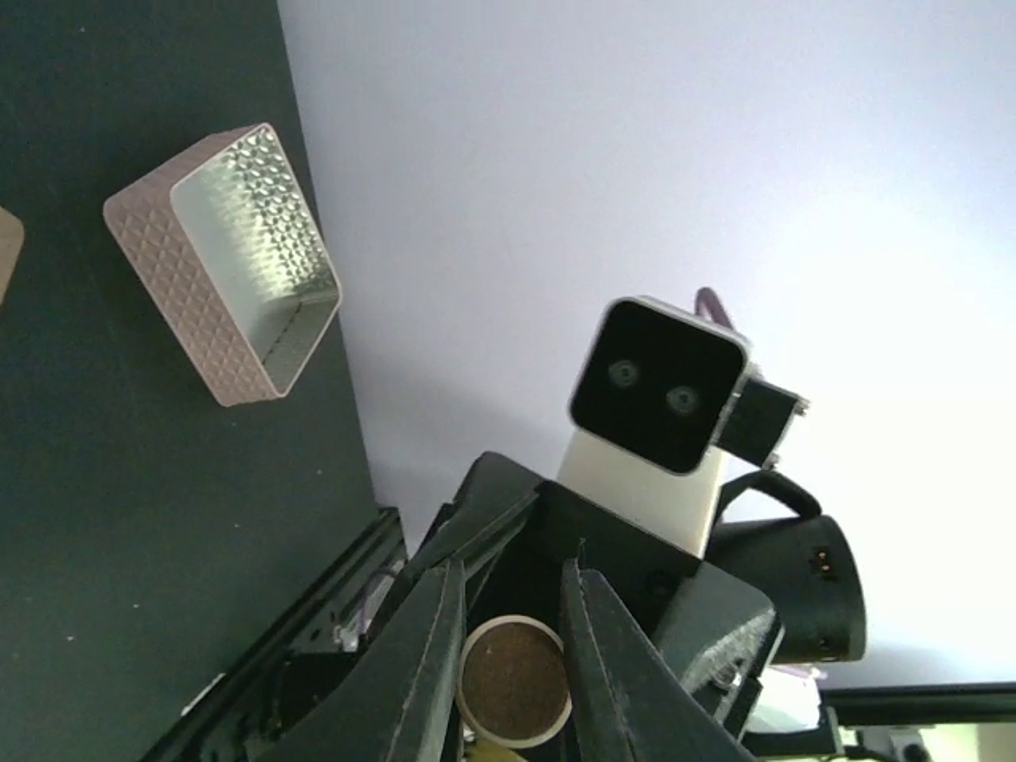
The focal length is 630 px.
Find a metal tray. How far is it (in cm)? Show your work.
Location: (216, 230)
Endpoints: (176, 155), (304, 362)
Span in pixels = sqrt((304 - 176)**2 + (362 - 155)**2) = 243 px
Physical span ~ 18.2 cm
Distance = focal length * physical span / span in pixels = 630 * 18.2 / 243 = 47.2 cm
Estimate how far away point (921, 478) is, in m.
0.690
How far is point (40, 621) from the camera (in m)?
0.318
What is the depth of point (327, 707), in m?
0.057
